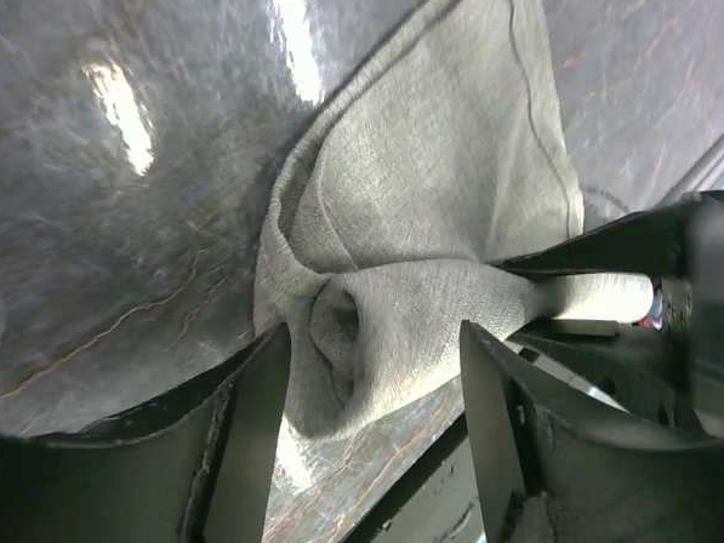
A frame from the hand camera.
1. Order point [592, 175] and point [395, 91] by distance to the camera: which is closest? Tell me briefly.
Point [395, 91], I think.
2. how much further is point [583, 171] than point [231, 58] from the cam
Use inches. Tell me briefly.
6.6 in behind.
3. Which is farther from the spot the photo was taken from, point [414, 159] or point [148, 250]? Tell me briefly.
Point [414, 159], by depth.
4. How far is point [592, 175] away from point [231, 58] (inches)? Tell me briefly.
Around 10.1 in, point to point.
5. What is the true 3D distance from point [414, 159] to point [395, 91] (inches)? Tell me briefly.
Roughly 1.1 in in a straight line.
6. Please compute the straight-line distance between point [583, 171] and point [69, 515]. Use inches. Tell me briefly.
approx 12.2 in
